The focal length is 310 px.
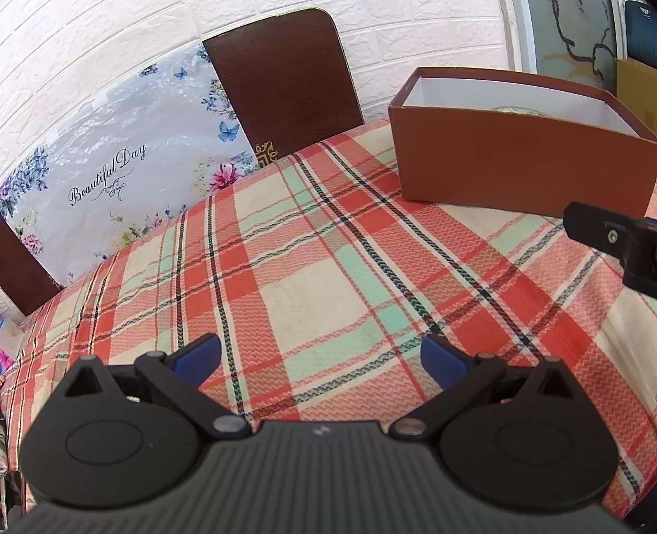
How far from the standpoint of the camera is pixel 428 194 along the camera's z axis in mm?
298

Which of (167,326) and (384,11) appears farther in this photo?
(384,11)

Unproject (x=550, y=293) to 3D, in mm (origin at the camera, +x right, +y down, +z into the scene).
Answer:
(179, 23, 187)

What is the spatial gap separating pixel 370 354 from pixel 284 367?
0.214 feet

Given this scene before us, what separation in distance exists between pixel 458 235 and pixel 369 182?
0.465ft

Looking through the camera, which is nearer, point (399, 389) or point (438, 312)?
point (399, 389)

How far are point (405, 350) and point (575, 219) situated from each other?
14.1 centimetres

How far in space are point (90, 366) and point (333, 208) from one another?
307 millimetres

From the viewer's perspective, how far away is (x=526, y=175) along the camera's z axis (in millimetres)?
224

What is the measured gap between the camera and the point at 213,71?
0.38m

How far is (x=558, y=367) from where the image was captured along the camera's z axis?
70 mm

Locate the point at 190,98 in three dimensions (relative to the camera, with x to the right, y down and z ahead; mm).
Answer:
(-199, -258, 394)

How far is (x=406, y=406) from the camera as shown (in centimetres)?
17.5

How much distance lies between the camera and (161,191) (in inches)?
18.00

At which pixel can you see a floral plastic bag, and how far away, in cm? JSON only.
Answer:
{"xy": [115, 164], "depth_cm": 39.8}

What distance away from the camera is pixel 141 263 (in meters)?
0.39

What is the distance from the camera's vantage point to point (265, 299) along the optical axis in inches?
10.96

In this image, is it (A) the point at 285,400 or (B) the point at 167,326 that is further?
(B) the point at 167,326
